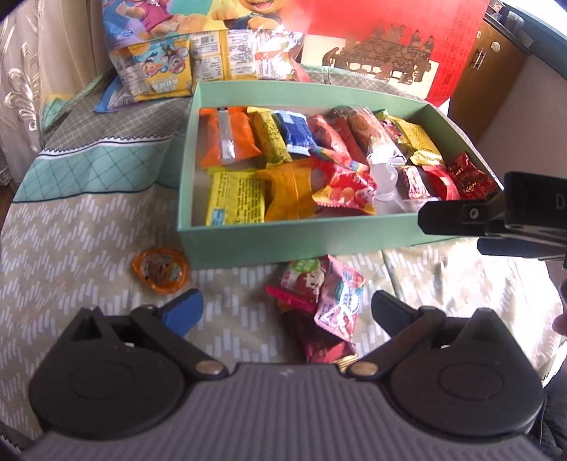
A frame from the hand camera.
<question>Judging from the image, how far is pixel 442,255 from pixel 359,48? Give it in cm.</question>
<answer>45.1 cm</answer>
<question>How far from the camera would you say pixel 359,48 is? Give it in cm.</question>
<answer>44.6 cm</answer>
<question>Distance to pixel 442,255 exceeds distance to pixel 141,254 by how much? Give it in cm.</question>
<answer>5.2 cm</answer>
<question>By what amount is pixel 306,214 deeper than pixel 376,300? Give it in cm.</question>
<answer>10.8 cm</answer>
